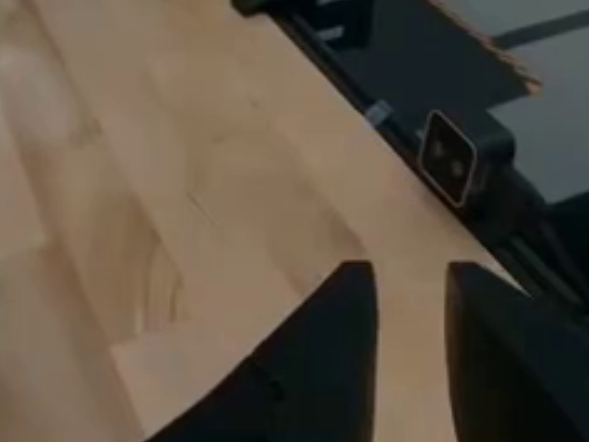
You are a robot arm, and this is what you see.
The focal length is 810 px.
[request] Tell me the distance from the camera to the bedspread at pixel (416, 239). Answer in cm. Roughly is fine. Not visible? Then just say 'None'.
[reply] None
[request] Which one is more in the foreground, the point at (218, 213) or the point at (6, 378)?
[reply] Of the point at (218, 213) and the point at (6, 378), the shallower in depth is the point at (6, 378).
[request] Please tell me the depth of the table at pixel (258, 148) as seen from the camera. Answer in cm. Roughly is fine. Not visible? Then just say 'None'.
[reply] As far as I can tell, the table at pixel (258, 148) is 52 cm from the camera.
